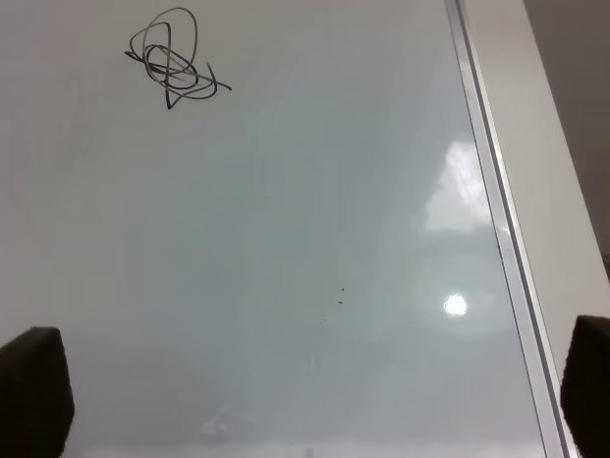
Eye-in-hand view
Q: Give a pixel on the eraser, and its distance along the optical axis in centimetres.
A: I can't answer that: there isn't an eraser in the photo.
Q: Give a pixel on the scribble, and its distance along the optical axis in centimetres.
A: x=174, y=58, 49.7 centimetres
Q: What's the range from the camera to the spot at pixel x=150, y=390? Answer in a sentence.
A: It's about 35.6 centimetres away.
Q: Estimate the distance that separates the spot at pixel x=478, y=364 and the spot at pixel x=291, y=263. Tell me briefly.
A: approx 13.9 centimetres
